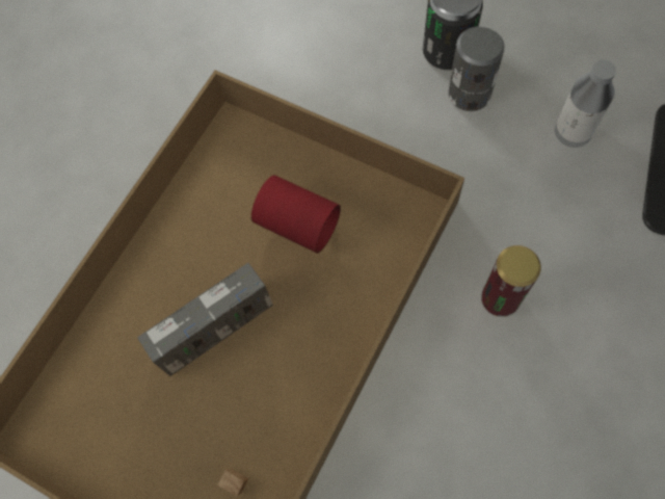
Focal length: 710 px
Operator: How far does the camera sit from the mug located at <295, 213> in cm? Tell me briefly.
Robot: Roughly 93.1 centimeters.
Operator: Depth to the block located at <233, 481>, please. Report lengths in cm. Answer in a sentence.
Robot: The depth is 87.2 centimeters.
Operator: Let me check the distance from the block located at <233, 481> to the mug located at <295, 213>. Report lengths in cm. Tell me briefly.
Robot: 34.5 centimeters
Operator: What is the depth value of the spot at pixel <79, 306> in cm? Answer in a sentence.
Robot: It's about 97.6 centimeters away.
